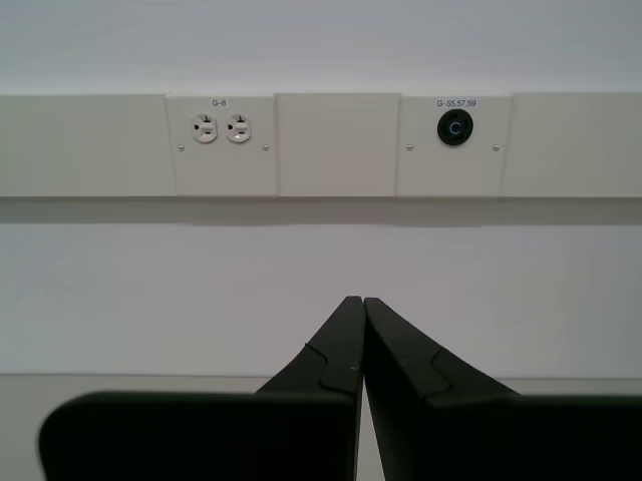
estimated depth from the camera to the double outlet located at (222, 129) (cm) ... 38.6
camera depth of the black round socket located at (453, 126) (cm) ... 38.4
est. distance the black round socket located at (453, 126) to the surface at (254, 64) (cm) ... 20.8
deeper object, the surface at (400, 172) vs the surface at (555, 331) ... surface at (555, 331)
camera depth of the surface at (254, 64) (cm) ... 38.7
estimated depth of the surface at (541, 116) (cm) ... 38.3
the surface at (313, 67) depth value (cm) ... 38.8
